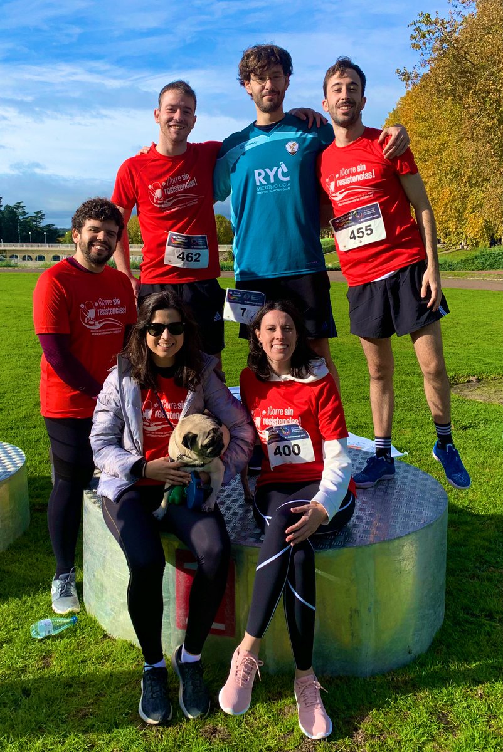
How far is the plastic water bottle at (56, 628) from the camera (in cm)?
318.0
